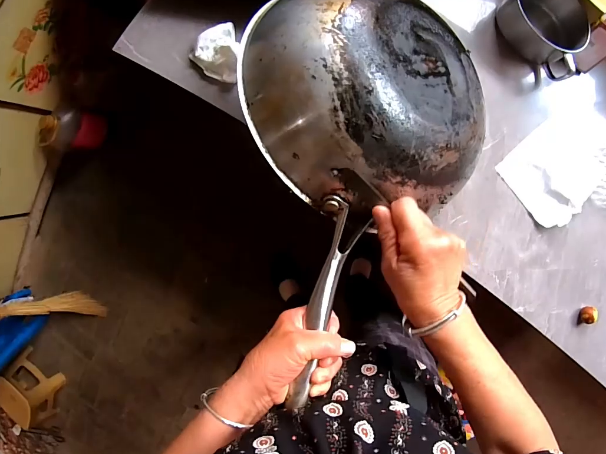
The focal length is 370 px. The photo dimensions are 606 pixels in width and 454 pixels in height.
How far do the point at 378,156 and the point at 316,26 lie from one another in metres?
0.129

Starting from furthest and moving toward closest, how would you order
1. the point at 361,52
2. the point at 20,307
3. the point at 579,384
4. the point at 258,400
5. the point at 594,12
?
the point at 579,384, the point at 20,307, the point at 594,12, the point at 258,400, the point at 361,52

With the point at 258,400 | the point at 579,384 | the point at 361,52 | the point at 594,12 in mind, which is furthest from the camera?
the point at 579,384

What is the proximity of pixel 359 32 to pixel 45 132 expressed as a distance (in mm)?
1094

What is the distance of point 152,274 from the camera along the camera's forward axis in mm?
1297

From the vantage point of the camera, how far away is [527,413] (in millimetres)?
266

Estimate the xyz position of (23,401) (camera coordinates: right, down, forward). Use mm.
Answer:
(-1330, 727, 1164)

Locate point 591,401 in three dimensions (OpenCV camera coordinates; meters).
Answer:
(1.449, 0.843, 1.246)

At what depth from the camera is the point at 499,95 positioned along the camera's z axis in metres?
0.493

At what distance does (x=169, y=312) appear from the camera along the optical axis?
131.0 centimetres

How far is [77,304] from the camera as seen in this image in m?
1.261

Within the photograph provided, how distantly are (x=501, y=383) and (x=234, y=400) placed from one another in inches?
9.93

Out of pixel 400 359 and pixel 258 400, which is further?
pixel 400 359

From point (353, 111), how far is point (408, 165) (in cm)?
6.9

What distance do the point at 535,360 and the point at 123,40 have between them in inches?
68.42

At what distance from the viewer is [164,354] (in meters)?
1.336

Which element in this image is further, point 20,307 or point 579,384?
point 579,384

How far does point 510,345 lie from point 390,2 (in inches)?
54.97

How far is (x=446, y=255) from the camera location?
0.299 metres

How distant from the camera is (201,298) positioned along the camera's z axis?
4.233 feet

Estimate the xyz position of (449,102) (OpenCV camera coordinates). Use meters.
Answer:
(0.139, -0.127, 0.325)

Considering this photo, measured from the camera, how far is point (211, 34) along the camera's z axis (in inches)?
18.74

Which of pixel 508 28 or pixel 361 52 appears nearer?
pixel 361 52
